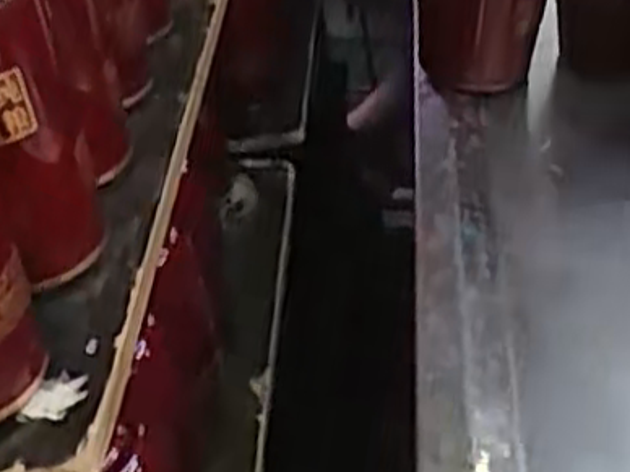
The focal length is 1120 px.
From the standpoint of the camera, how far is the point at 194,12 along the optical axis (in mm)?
838

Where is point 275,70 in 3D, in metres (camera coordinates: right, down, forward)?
(-0.048, -0.198, 1.329)

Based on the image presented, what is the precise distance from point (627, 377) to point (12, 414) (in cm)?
27.5

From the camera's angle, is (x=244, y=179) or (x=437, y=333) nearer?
(x=437, y=333)

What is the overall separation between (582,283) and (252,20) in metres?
0.83

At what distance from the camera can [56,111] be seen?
55.7cm

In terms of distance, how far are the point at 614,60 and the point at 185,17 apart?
1.048 ft

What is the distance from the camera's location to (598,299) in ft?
1.79

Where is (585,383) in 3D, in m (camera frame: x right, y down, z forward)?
(0.123, 0.067, 0.507)

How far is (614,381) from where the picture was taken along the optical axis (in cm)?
50.4

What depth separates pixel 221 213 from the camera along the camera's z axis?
0.94m

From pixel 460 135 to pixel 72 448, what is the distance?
1.083 ft

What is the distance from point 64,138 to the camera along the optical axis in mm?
557

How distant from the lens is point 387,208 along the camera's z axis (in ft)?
5.90

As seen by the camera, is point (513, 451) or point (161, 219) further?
point (161, 219)

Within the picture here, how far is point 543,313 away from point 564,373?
40mm

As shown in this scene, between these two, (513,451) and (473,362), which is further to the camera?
(473,362)

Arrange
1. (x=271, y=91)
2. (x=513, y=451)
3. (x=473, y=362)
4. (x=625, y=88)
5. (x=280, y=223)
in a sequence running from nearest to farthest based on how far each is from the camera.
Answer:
(x=513, y=451) → (x=473, y=362) → (x=625, y=88) → (x=280, y=223) → (x=271, y=91)

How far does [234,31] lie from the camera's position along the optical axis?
4.348 feet

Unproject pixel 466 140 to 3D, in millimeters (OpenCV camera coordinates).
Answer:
(94, -60, 689)

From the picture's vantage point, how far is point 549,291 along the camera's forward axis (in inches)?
21.82

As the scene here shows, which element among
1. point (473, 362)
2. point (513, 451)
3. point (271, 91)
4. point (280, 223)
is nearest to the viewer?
point (513, 451)

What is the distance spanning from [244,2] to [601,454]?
0.94 m
